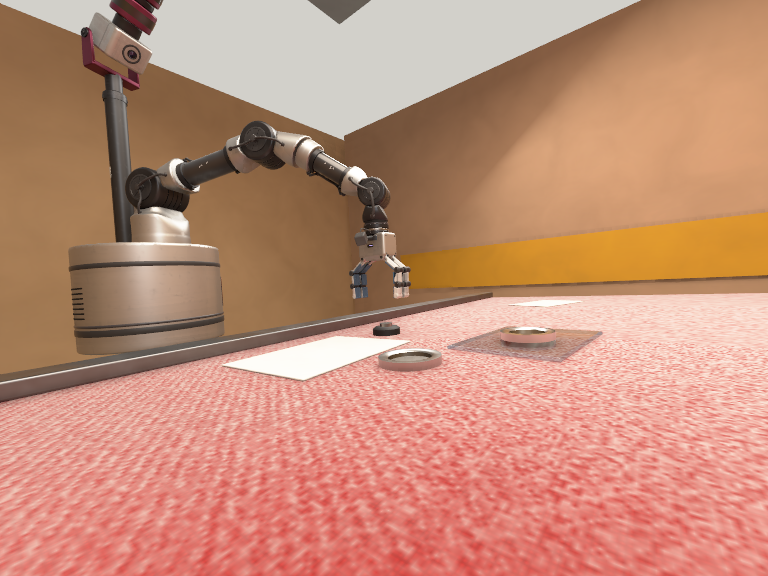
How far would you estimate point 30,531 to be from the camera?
0.661 ft

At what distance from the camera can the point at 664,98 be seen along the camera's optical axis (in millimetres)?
1925

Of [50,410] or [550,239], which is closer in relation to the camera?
[50,410]

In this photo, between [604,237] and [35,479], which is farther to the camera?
[604,237]

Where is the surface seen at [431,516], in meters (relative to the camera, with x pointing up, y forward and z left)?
(-0.132, 0.193, -0.027)

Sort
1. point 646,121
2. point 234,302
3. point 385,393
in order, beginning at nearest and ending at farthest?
point 385,393 → point 646,121 → point 234,302

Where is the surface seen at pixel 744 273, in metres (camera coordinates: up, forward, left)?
(0.076, 1.756, -1.901)

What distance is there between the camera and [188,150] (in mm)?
2405

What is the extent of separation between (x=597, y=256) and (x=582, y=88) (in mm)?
1100

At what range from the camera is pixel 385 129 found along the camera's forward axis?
318.5cm

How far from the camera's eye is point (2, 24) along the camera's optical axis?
172.5 centimetres

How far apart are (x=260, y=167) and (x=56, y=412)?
2784mm

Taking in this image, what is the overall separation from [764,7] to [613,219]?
3.807ft

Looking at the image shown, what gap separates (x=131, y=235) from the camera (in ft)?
3.272

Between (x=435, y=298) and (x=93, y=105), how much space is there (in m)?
2.675

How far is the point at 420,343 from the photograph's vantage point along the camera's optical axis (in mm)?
702

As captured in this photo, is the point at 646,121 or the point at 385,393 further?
the point at 646,121

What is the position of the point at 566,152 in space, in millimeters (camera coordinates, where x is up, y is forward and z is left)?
(916, 2250, -1233)

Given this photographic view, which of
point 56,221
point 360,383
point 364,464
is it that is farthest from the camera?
point 56,221

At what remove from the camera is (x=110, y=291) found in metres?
0.770

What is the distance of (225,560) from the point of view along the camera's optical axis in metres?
0.171

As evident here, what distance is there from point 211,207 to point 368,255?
7.168 ft

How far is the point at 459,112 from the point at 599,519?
9.869 ft
